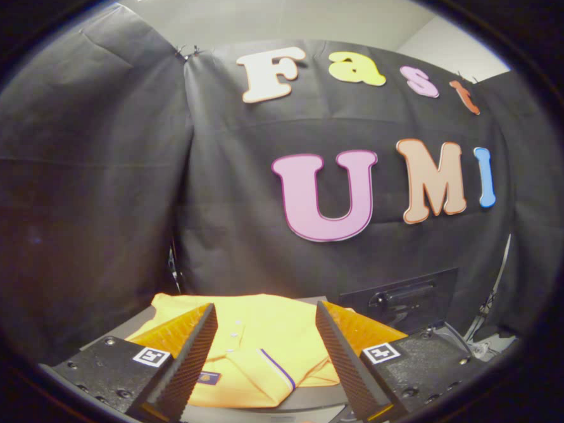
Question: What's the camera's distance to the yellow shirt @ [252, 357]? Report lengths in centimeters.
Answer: 18.5

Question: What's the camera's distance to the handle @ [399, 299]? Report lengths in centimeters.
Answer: 37.3

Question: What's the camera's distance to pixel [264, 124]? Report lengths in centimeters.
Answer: 59.6

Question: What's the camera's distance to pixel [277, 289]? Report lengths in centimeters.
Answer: 61.6

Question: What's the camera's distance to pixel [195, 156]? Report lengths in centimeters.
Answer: 60.6

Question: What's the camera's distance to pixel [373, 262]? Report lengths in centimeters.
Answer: 59.7

